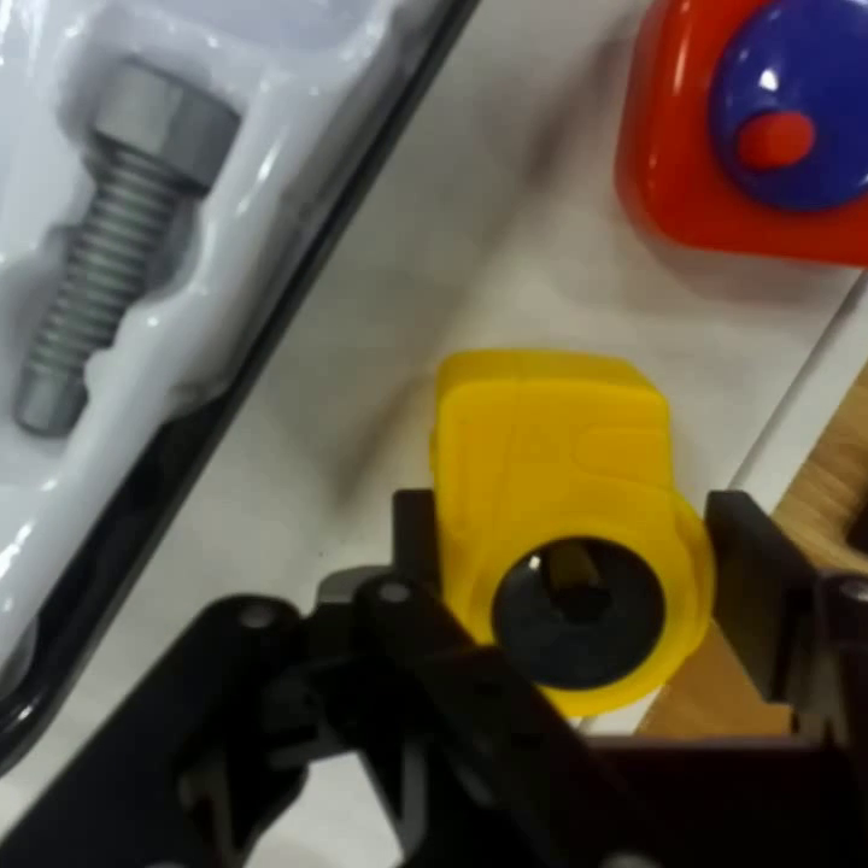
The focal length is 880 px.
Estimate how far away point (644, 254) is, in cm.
17.7
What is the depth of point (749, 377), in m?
0.183
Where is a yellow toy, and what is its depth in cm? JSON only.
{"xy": [578, 564], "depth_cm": 14.8}
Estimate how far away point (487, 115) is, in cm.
17.0
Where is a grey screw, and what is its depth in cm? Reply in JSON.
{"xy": [165, 130], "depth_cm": 11.5}
